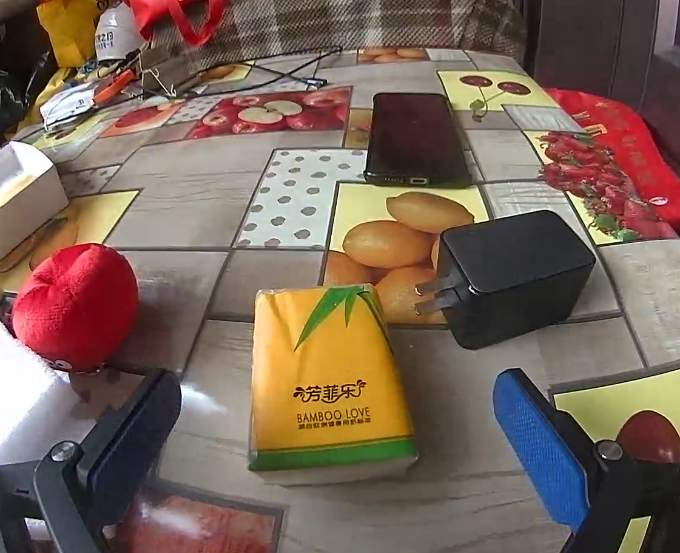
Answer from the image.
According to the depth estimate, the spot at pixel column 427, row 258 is 7.7 inches from the camera.
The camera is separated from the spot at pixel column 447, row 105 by 12.7 inches.
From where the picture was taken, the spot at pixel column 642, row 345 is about 5.3 inches away.
